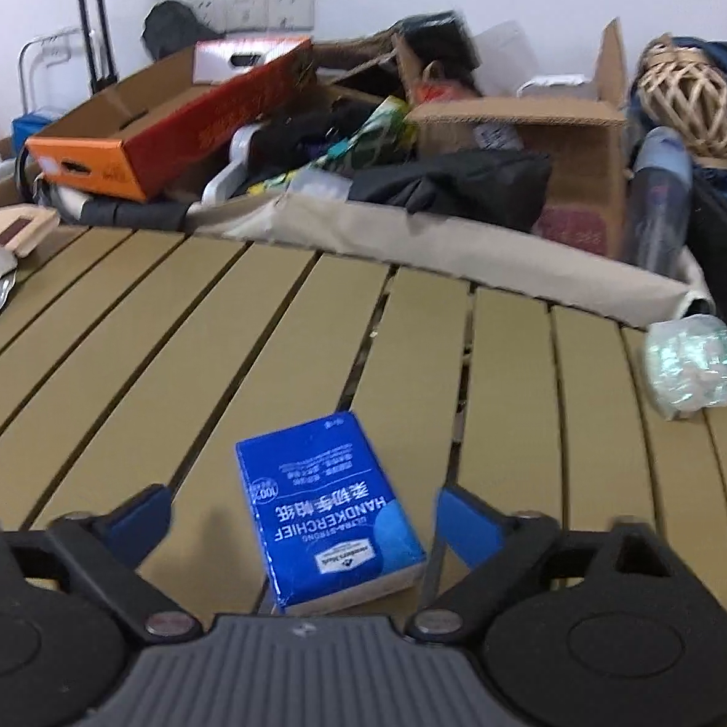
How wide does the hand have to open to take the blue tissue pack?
About 5.2 cm
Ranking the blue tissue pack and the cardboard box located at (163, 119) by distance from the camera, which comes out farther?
The cardboard box
